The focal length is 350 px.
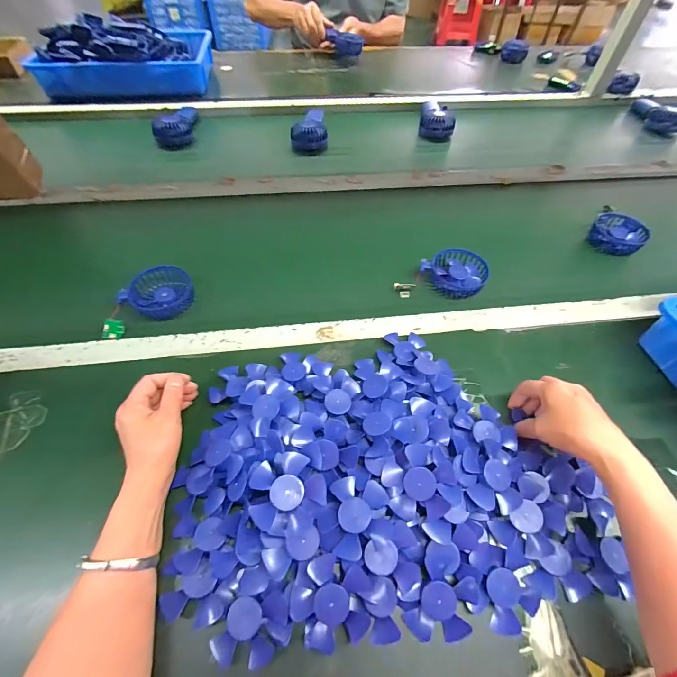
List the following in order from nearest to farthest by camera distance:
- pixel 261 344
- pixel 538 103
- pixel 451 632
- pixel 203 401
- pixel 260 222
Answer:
pixel 451 632 → pixel 203 401 → pixel 261 344 → pixel 260 222 → pixel 538 103

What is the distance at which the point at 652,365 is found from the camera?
48.3cm

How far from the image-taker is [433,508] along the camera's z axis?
1.156 ft

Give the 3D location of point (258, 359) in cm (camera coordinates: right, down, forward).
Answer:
(-10.8, 2.8, 47.7)

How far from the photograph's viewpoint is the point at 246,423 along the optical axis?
0.398 meters

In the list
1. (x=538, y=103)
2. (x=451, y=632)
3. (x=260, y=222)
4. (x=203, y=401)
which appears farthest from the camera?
(x=538, y=103)

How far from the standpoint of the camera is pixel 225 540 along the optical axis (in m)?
0.348

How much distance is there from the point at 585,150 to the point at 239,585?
1.428 meters

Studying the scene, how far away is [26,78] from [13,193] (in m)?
0.607

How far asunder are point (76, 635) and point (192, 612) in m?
0.086

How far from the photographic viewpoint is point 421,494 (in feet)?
1.136

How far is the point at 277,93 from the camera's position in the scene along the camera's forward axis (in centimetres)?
104.7

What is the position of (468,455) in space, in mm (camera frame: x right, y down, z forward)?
(136, 123, 370)

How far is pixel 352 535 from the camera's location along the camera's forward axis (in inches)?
13.13

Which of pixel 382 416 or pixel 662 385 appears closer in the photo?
pixel 382 416

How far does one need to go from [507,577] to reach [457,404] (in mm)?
173

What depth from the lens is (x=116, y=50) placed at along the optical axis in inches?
33.49

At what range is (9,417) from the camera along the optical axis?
1.387 ft

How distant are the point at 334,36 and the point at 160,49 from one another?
1.597 feet

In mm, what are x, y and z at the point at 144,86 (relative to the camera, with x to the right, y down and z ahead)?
(-505, -656, 917)

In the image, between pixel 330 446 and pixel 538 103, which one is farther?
pixel 538 103

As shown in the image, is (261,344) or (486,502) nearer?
(486,502)

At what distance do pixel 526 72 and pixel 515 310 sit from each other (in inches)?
42.23
